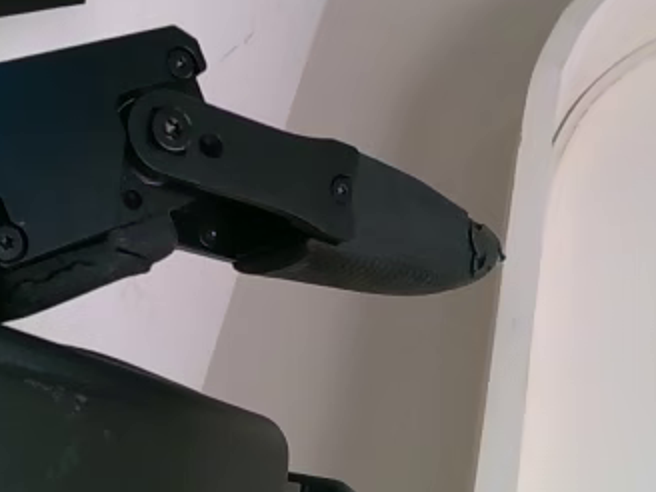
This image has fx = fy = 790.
The point at x=651, y=137 or the point at x=303, y=1, farther from camera?
The point at x=651, y=137.

Taking depth into account, what's the distance between the point at x=289, y=13 and the point at x=451, y=179 in metres?
0.411 meters.

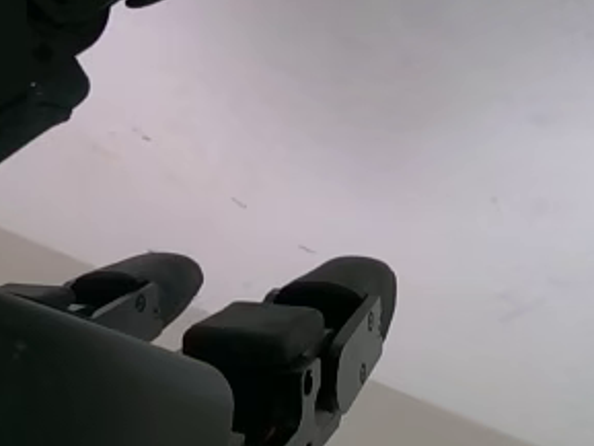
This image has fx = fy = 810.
Taking depth into account, what's the distance between the point at x=588, y=282 and the point at x=307, y=124 in metres?
0.150 meters.

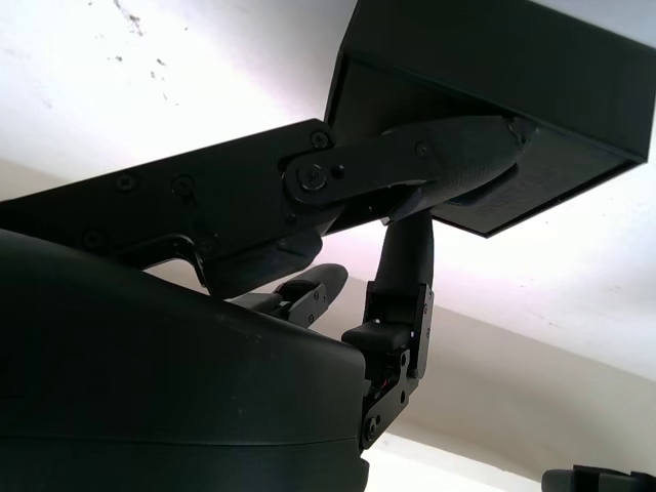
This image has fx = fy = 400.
Taking depth into account, what's the distance between the point at x=450, y=425 and the point at x=627, y=310 in metres?
0.687 meters.

